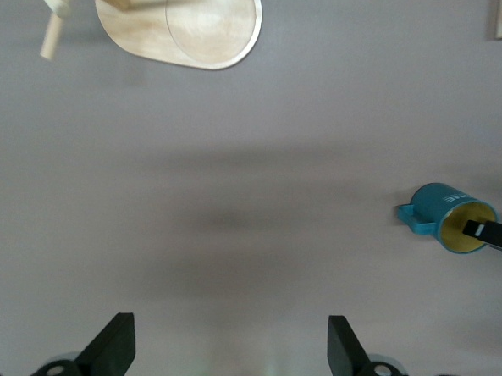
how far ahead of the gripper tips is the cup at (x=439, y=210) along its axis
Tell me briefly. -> Close to 29.0 cm.
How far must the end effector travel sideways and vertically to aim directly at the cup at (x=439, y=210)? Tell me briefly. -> The move is 26.8 cm to the right and 1.8 cm up.
